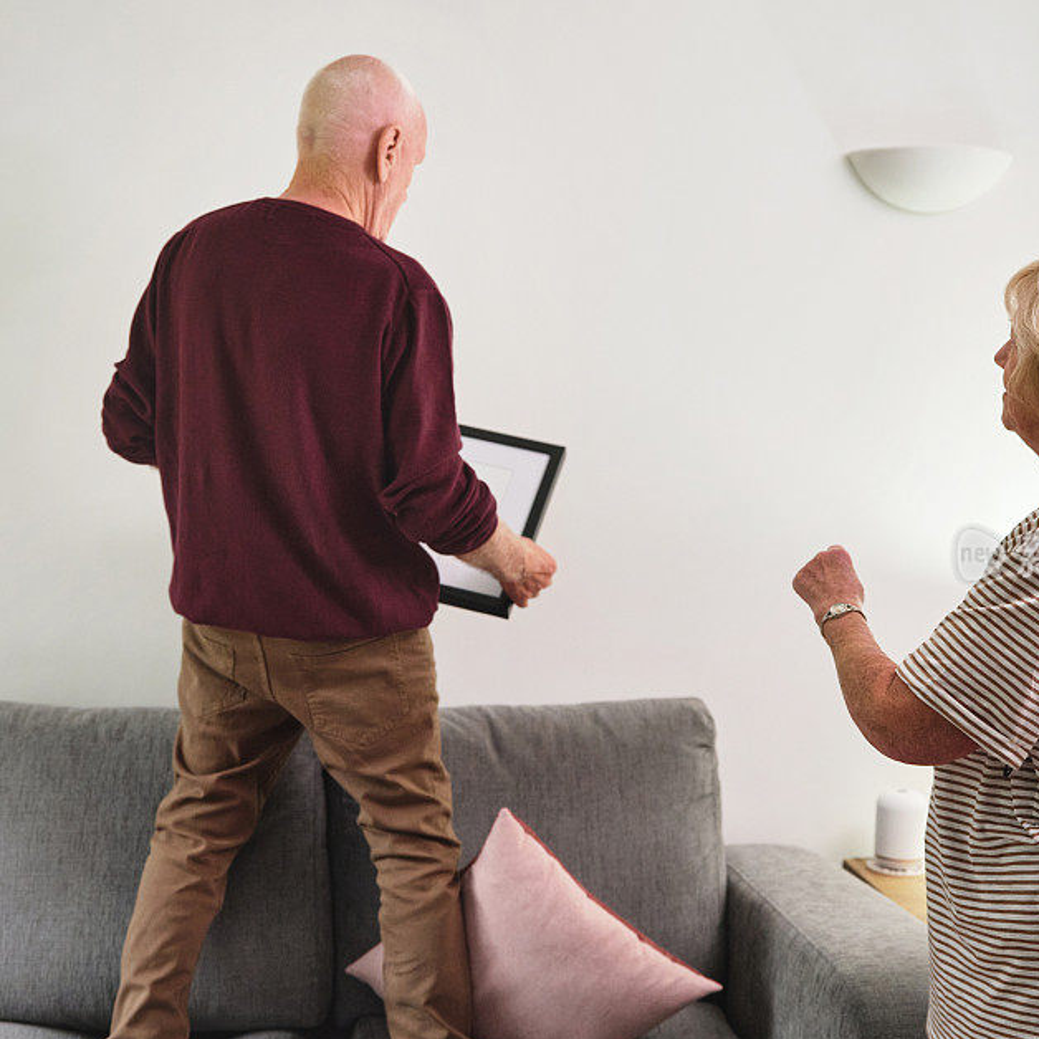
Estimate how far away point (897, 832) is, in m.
2.54
